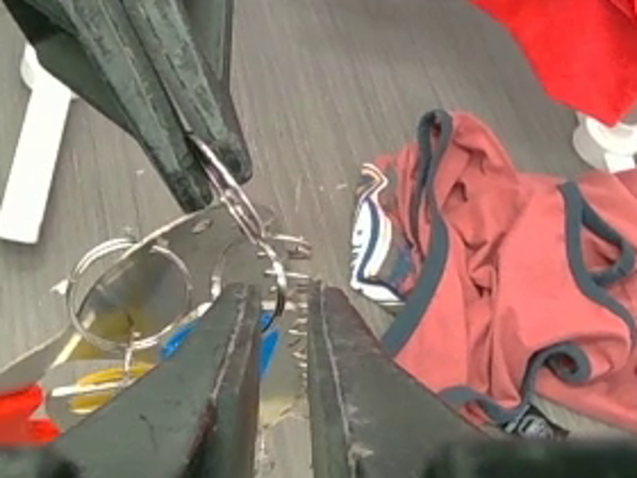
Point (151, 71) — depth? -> Maybe 6.1 inches.
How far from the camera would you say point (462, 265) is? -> I'd estimate 26.7 inches.
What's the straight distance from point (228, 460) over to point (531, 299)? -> I'd say 23.4 inches.
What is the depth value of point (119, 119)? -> The depth is 7.3 inches.
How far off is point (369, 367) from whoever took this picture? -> It's roughly 4.1 inches from the lens.
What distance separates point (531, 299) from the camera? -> The camera is 26.2 inches from point (531, 299).
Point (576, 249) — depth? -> Somewhere near 27.7 inches.
